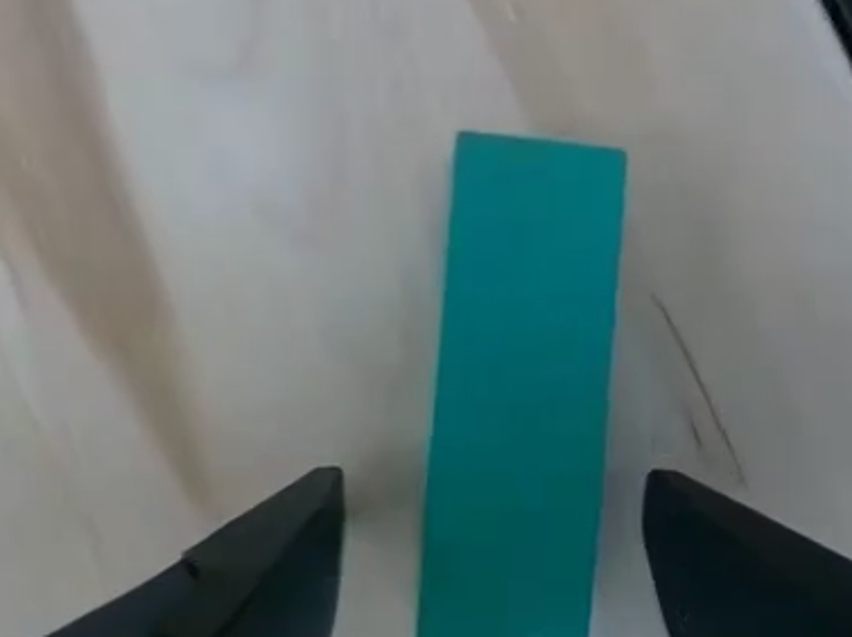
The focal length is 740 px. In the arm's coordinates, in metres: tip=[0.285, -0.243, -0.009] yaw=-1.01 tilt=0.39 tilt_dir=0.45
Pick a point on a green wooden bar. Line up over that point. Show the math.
Green wooden bar: at (527, 396)
Where the gripper would land: (506, 507)
Gap right in the image ~ 0.002 m
Gap up in the image ~ 0.016 m
Image right, in the arm's axes = (cos(yaw), sin(yaw)) = (cos(-1.01), sin(-1.01)) = (0.532, -0.847)
Image up, in the arm's axes = (-sin(yaw), cos(yaw)) = (0.847, 0.532)
Move = gap right * image right + gap up * image up = 0.002 * (0.532, -0.847) + 0.016 * (0.847, 0.532) = (0.015, 0.007) m
Target = tip + move = (0.285, -0.243) + (0.015, 0.007) = (0.300, -0.236) m
Distance to move = sqrt(0.015**2 + 0.007**2) = 0.017 m
Lined up before the move (within 0.02 m)? 0.017 < 0.02, so yes
